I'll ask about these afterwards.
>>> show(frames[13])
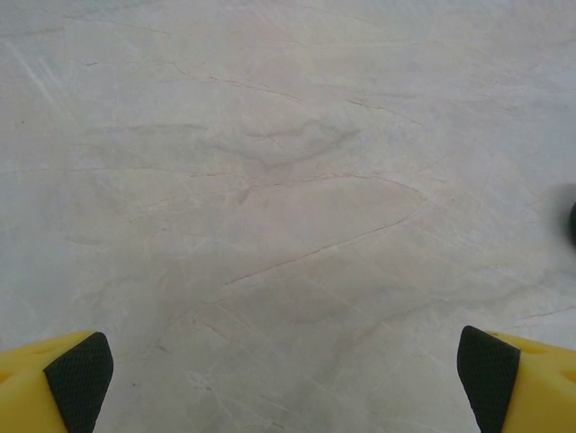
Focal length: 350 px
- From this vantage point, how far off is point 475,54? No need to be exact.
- 0.27 metres
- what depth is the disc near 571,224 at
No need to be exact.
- 0.18 metres
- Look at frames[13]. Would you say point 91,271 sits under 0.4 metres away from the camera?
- Yes
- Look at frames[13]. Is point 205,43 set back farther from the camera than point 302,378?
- Yes
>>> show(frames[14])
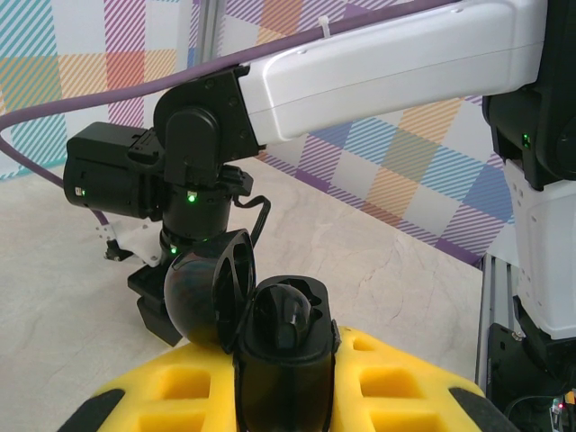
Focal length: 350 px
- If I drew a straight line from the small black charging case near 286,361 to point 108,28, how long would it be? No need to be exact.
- 0.71 metres
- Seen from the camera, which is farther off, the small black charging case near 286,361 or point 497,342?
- Point 497,342
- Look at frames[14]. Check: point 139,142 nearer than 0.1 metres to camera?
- No
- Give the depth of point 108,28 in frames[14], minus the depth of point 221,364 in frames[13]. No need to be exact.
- 0.45 metres
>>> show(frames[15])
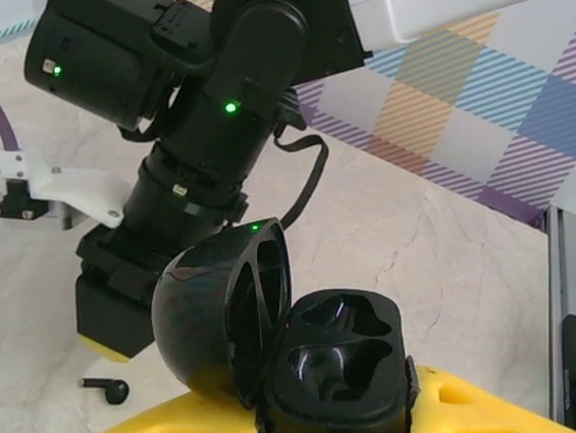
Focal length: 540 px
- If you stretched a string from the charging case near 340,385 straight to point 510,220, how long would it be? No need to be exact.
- 0.64 metres
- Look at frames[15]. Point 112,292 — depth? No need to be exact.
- 0.32 metres
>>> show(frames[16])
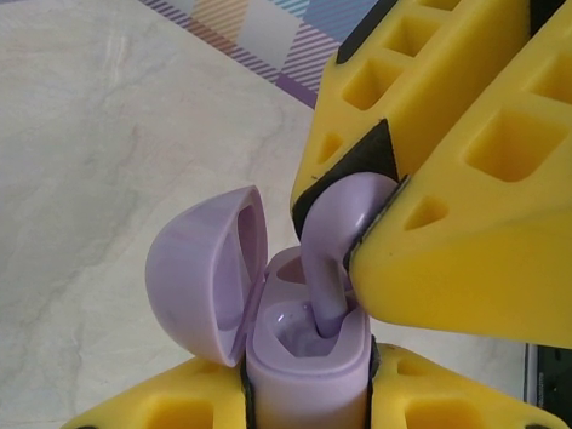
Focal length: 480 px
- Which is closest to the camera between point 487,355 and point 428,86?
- Point 428,86
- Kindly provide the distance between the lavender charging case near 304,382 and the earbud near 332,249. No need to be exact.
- 0.02 metres
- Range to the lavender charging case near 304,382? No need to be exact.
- 0.07 metres
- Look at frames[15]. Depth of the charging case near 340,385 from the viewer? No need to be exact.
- 0.08 metres
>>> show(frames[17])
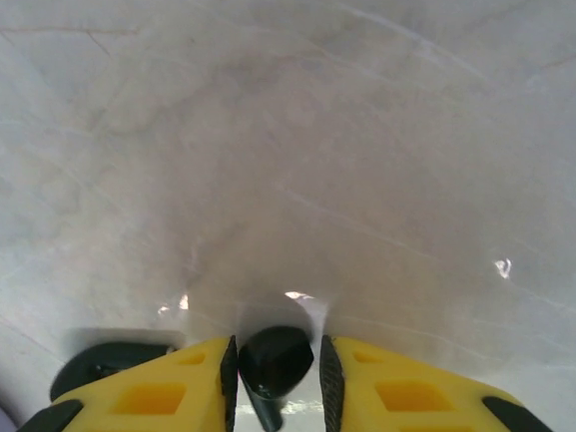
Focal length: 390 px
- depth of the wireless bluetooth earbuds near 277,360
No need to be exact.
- 0.09 metres
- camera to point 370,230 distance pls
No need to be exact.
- 0.08 metres
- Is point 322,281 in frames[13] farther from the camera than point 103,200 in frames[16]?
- No
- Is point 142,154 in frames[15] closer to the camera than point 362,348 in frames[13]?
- No
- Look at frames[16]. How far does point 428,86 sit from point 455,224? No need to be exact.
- 0.03 metres
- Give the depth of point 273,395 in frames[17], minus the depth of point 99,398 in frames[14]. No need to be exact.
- 0.03 metres
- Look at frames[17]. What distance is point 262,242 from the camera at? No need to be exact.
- 0.08 metres
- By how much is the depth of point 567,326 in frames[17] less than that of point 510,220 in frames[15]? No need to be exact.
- 0.57 metres
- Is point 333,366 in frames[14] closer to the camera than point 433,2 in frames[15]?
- Yes
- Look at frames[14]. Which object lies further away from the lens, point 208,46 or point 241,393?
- Point 208,46
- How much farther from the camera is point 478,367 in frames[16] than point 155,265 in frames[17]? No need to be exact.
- 0.35 metres
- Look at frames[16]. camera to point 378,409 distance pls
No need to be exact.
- 0.06 metres
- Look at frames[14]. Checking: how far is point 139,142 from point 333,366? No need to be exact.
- 0.25 metres
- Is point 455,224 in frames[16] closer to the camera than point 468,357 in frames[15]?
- Yes
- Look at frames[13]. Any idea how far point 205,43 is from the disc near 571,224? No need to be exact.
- 0.27 metres
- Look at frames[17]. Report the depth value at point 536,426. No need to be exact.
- 0.06 metres
